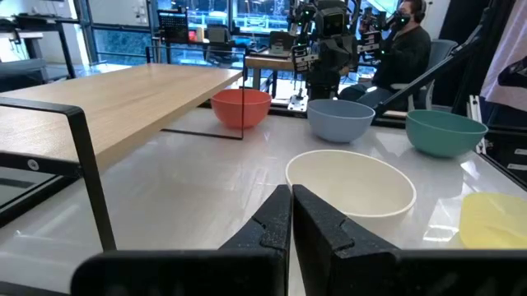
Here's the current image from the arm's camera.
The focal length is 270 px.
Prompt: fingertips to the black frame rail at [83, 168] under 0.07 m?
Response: No

